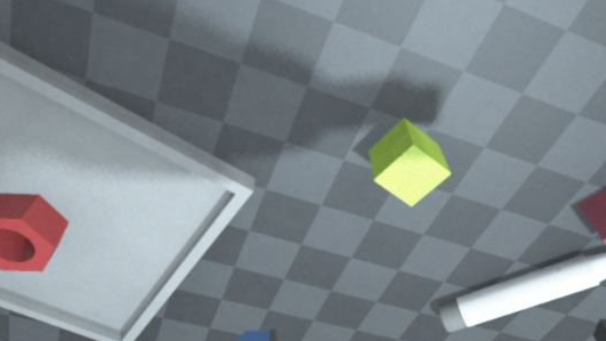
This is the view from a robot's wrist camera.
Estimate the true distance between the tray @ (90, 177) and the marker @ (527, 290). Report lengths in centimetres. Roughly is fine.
26 cm
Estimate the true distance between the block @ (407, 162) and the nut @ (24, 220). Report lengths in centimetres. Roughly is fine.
19 cm
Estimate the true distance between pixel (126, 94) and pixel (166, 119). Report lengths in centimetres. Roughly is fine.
2 cm
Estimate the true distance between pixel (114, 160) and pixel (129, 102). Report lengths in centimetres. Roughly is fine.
3 cm
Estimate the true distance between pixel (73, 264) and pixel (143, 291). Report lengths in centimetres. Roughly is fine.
4 cm
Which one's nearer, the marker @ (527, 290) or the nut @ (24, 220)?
the nut
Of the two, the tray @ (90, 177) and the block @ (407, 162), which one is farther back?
the tray
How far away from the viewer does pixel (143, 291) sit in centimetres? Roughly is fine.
30 cm
